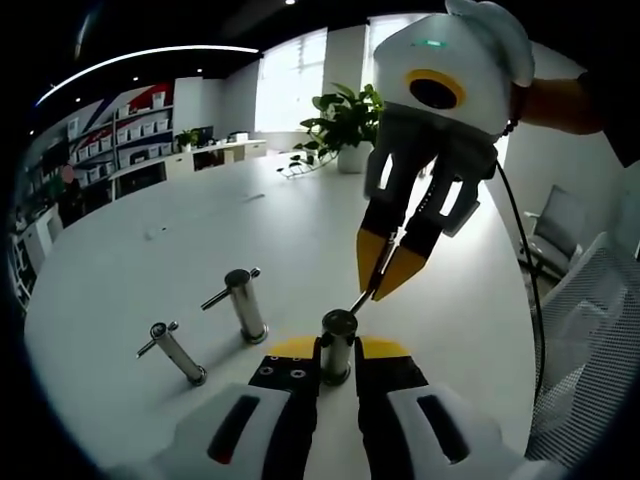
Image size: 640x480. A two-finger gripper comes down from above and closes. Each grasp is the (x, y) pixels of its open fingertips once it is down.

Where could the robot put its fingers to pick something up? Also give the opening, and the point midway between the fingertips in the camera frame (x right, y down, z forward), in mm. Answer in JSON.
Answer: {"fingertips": [[228, 300], [268, 308]], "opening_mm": 36, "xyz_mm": [-67, 47, 151]}

